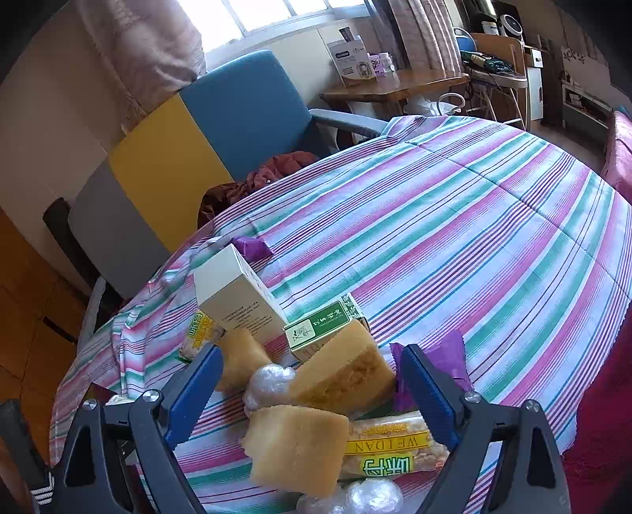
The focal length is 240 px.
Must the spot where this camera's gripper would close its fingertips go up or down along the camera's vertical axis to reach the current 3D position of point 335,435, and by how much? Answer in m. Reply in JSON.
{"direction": "down", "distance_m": 0.056}

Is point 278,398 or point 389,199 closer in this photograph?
point 278,398

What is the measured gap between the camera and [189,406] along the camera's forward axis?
0.246ft

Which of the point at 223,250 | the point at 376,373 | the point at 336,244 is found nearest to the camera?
the point at 376,373

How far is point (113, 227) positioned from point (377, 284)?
1.026 meters

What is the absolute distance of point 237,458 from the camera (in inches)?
7.11

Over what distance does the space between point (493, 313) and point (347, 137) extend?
1203 mm

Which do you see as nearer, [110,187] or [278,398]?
[278,398]

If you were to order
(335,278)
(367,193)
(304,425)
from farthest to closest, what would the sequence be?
(367,193)
(335,278)
(304,425)

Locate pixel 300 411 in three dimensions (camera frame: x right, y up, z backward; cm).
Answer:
(-0.6, -7.8, -12.5)

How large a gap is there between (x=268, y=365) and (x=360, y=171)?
34.4cm

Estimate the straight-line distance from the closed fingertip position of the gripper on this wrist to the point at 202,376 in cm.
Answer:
6.1

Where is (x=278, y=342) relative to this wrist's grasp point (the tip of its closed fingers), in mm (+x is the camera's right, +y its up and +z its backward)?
(-36, -34, -123)

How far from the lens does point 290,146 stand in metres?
0.805

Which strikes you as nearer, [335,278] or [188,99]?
[335,278]

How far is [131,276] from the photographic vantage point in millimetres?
860

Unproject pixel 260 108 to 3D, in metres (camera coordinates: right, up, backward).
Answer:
(-0.179, 0.599, -0.704)

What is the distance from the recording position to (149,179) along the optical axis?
0.705 metres

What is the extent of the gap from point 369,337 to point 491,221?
225 mm

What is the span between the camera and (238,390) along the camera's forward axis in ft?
0.757

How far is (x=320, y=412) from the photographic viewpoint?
0.125 meters

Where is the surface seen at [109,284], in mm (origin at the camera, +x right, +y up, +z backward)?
(-937, -38, -842)

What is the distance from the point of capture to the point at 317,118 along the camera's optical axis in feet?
2.461

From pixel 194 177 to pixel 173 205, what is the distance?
0.430ft

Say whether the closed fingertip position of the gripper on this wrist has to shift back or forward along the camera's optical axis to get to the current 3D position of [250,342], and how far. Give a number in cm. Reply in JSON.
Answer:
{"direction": "forward", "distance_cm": 7.3}

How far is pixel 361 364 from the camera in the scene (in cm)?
15.5

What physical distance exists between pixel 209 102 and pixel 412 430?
984mm
